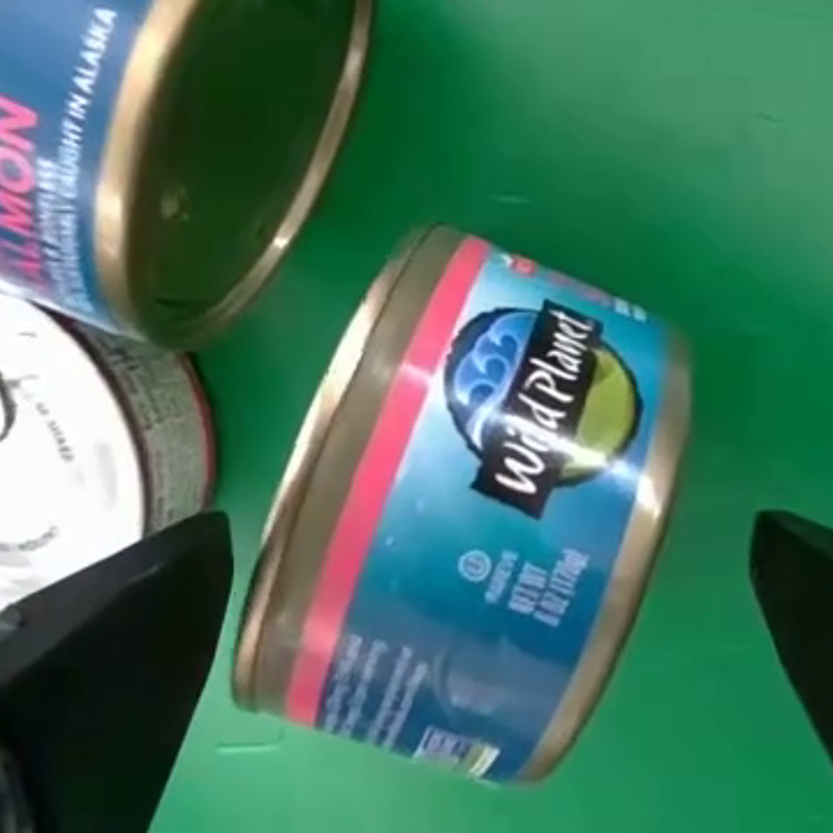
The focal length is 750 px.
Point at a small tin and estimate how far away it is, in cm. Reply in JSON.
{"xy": [475, 494], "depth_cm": 8.7}
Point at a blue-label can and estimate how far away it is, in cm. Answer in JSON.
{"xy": [84, 142], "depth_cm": 8.7}
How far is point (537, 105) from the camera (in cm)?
14.6
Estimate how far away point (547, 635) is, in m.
0.087
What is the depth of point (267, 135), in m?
0.124
